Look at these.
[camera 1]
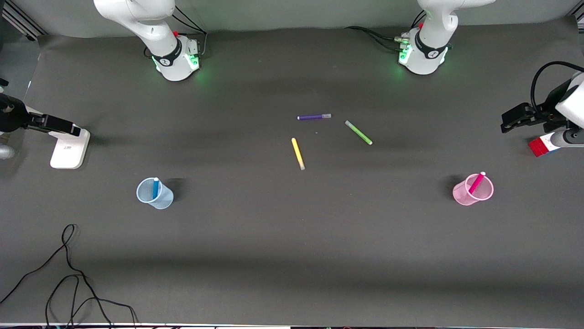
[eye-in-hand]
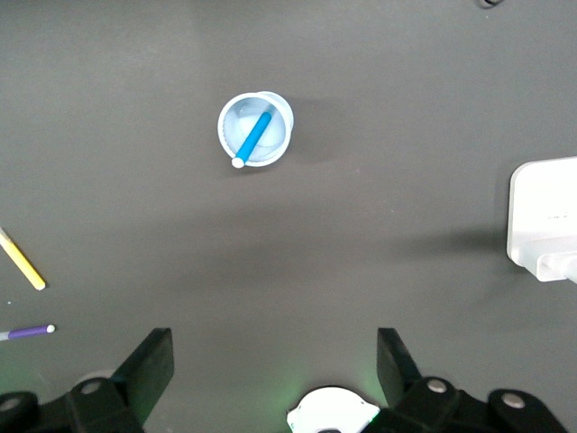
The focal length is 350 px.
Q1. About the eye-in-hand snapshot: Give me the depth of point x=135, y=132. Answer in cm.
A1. 54.7

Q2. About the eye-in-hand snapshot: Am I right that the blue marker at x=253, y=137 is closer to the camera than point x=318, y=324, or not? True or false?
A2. True.

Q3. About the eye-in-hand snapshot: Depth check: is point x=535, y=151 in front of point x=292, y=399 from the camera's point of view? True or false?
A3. True.

